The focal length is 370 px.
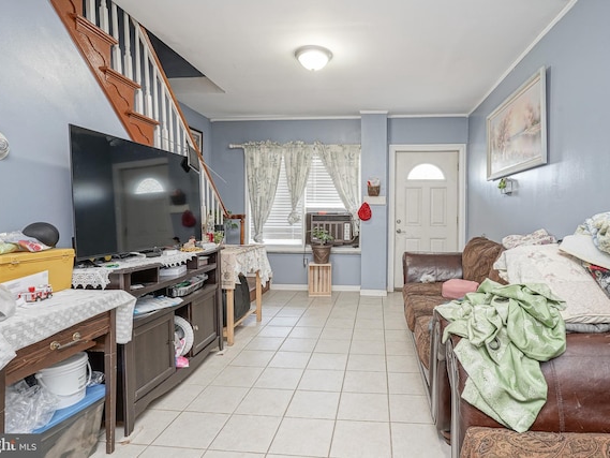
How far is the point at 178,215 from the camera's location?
2857 millimetres

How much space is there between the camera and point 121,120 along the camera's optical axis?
8.51 feet

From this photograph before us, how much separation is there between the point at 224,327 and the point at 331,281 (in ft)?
7.70

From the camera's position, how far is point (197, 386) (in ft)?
8.49

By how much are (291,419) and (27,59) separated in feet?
7.75

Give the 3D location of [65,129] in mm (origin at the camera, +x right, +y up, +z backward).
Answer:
(-1369, 571, -2157)

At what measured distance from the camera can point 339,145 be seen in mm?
5435

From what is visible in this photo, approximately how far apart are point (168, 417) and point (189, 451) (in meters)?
0.38

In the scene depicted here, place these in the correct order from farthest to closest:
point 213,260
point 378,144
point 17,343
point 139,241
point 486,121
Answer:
1. point 378,144
2. point 486,121
3. point 213,260
4. point 139,241
5. point 17,343

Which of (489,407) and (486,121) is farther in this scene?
(486,121)

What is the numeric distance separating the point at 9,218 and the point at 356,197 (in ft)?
13.9

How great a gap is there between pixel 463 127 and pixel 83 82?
15.4 feet

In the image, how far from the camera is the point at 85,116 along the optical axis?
2289 mm

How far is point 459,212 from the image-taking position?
5.30 m

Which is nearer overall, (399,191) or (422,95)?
(422,95)

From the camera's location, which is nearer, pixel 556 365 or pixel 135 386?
pixel 556 365

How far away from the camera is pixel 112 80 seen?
2487 mm

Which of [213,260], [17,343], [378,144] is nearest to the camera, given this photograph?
[17,343]

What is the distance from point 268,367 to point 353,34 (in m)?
2.67

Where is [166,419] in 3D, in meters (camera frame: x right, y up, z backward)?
(-0.80, -1.10, -2.16)

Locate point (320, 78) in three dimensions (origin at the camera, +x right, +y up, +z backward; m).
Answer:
(0.16, 1.58, -3.92)

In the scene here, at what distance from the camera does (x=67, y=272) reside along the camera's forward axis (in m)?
1.81

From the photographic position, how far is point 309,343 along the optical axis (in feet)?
11.1
